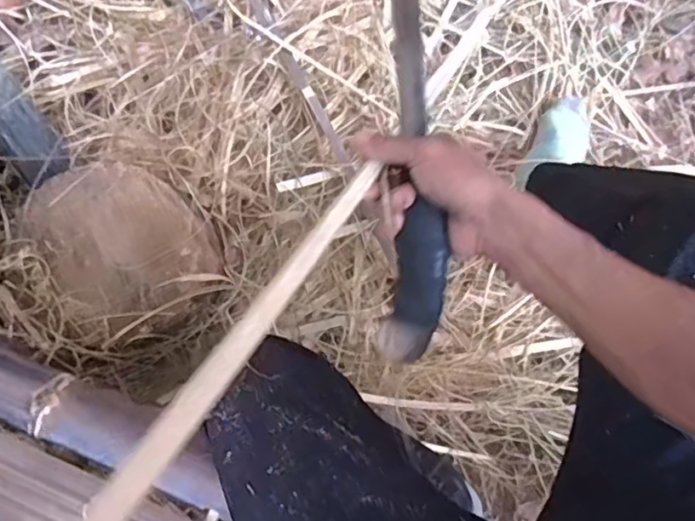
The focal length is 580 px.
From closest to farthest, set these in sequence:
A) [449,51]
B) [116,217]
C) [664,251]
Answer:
[664,251]
[116,217]
[449,51]

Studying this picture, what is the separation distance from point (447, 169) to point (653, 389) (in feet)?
0.683

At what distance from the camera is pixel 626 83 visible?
3.462ft

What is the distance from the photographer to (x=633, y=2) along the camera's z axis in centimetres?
107.4

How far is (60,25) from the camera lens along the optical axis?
3.402ft

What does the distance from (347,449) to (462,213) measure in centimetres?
23.0

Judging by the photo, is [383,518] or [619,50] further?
[619,50]

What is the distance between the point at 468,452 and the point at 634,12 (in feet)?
2.816

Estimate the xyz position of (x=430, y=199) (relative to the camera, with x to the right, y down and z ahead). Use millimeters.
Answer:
(62, -45, 427)

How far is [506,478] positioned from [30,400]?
2.187ft

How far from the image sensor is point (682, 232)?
526mm

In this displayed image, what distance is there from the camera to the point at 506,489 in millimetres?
887

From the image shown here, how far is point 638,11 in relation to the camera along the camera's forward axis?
1.075m

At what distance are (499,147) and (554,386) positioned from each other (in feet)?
1.348

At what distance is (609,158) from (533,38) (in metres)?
0.259

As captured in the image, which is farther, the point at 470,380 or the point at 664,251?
the point at 470,380

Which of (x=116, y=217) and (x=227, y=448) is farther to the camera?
(x=116, y=217)

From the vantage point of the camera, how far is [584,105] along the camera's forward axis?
1010 millimetres

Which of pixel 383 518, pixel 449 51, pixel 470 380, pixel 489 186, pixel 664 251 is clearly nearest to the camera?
pixel 489 186

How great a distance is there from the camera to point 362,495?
1.603 feet

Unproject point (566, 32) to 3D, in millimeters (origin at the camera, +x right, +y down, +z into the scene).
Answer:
(404, -419, 1056)

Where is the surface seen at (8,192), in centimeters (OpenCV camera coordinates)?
(-55.5, -11.2, 96.6)

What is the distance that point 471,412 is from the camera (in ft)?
2.970
